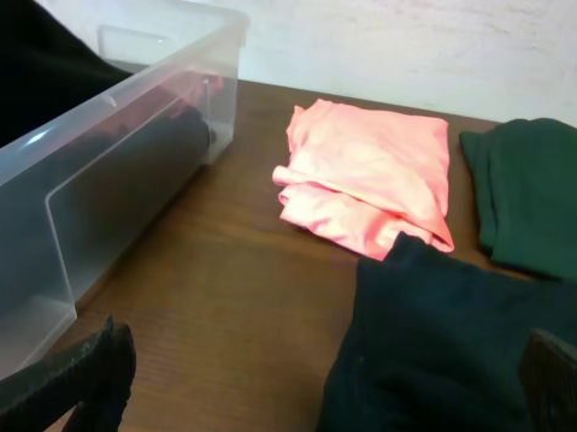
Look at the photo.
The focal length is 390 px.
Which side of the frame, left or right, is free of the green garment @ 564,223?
left
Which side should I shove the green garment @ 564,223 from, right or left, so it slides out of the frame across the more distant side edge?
right
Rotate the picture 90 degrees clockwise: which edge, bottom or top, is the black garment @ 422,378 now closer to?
bottom
